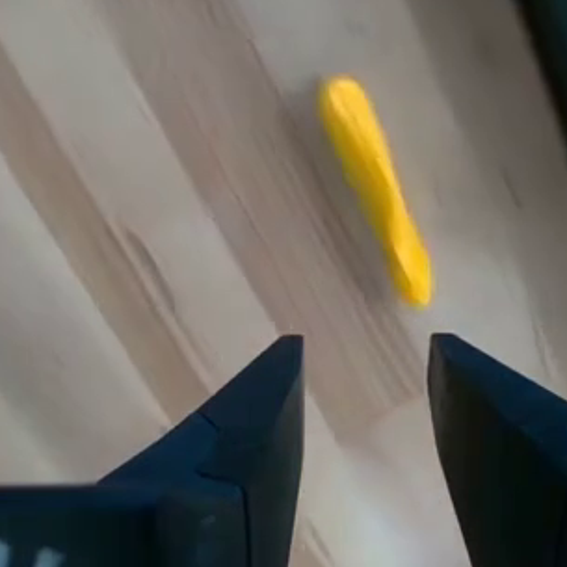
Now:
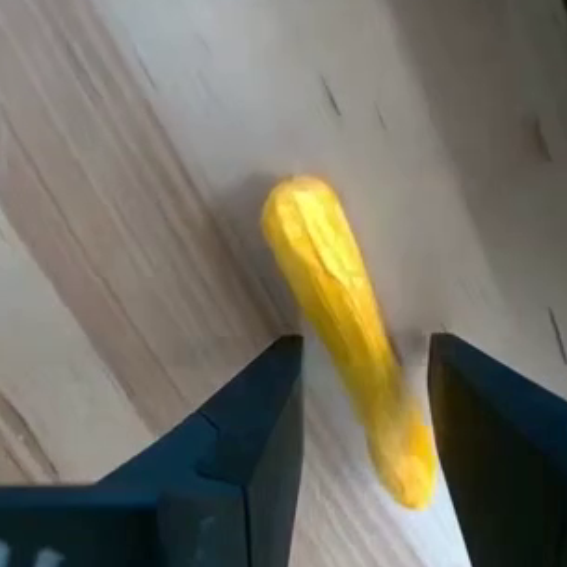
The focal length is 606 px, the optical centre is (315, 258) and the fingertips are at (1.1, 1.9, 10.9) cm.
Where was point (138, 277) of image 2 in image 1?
[235, 150]
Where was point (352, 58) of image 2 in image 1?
[371, 0]
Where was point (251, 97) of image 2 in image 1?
[308, 28]
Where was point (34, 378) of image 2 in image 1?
[161, 227]
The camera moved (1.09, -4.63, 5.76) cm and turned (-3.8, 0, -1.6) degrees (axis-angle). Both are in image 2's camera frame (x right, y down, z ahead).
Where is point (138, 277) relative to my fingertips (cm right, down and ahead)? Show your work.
In image 1: (235, 150)
Lens distortion: small
Corrected for the turn = (235, 150) rotated by (3.8, 0, 1.6) degrees = (238, 106)
Parallax in y = 106 - 277 = -171 px
Pixels from centre = 106 - 258 = -152 px
Depth = (focal length * move down - pixels from centre * move ahead) / parallax = (606 * (-4.63) - (-152) * 5.76) / (-171) = (-2805.78 - (-875.52)) / (-171) = -1930.26 / (-171) = 11.3 cm
Right of the camera = (x - centre x) * depth / focal length = (138 - 315) * 11.3 / 606 = -3.3 cm
Down from the camera = (y - centre y) * depth / focal length = (277 - 258) * 11.3 / 606 = 0.4 cm
From the fingertips = (right, down, depth) - fingertips = (-3.3, 0.4, 11.3) - (1.1, 1.9, 10.9) = (-4.4, -1.5, 0.4) cm
Would the fingertips close on that exact spot? maybe
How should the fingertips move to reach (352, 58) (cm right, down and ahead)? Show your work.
In image 1: (371, 0)
Lens distortion: small
Corrected for the turn = (371, 0) rotated by (3.8, 0, 1.6) degrees = (381, -47)
Parallax in y = -47 - 58 = -105 px
Pixels from centre = -47 - 258 = -305 px
Depth = (focal length * move down - pixels from centre * move ahead) / parallax = (606 * (-4.63) - (-305) * 5.76) / (-105) = (-2805.78 - (-1756.8)) / (-105) = -1048.98 / (-105) = 10.0 cm
Right of the camera = (x - centre x) * depth / focal length = (352 - 315) * 10.0 / 606 = 0.6 cm
Down from the camera = (y - centre y) * depth / focal length = (58 - 258) * 10.0 / 606 = -3.3 cm
From the fingertips = (right, down, depth) - fingertips = (0.6, -3.3, 10.0) - (1.1, 1.9, 10.9) = (-0.5, -5.2, -0.9) cm
Would the fingertips close on that exact spot? no
